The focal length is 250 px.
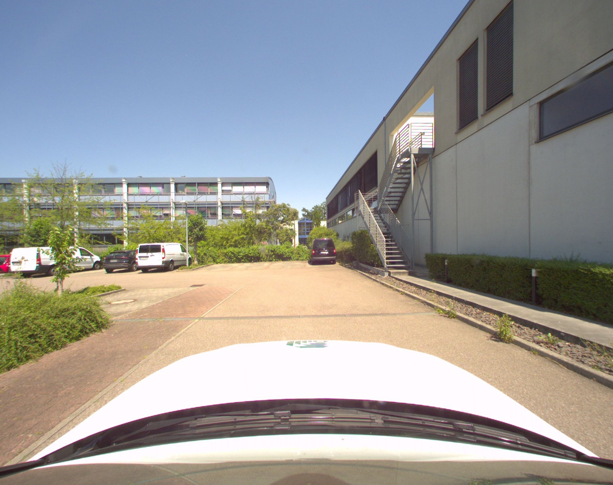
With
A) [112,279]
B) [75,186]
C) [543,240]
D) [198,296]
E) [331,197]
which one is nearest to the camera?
[543,240]

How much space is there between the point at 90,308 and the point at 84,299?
1.20 feet

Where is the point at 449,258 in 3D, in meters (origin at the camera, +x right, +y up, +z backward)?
(4.39, -0.48, -7.85)

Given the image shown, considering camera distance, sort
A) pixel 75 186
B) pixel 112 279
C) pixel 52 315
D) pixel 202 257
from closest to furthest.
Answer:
pixel 52 315
pixel 112 279
pixel 202 257
pixel 75 186

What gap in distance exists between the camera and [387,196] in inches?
546

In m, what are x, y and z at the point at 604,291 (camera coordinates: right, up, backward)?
(4.63, -0.75, -3.98)

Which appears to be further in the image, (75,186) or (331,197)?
(331,197)

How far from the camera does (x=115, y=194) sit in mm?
32099

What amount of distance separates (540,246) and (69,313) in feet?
33.2

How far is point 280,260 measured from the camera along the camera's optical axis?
21817mm

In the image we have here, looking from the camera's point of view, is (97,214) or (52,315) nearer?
(52,315)

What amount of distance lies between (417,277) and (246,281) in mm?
7092

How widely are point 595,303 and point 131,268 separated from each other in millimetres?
20983

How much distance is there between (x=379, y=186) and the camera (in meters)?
14.6

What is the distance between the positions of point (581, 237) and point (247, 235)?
20.8 m

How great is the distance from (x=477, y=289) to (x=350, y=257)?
10571 millimetres

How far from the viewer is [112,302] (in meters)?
5.10

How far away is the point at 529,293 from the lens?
536 cm

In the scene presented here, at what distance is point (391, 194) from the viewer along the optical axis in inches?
620

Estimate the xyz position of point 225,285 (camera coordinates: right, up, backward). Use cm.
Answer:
(-336, -177, -1046)

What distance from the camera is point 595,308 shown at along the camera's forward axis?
162 inches

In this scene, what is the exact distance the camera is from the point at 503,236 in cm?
736

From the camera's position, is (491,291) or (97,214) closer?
(491,291)
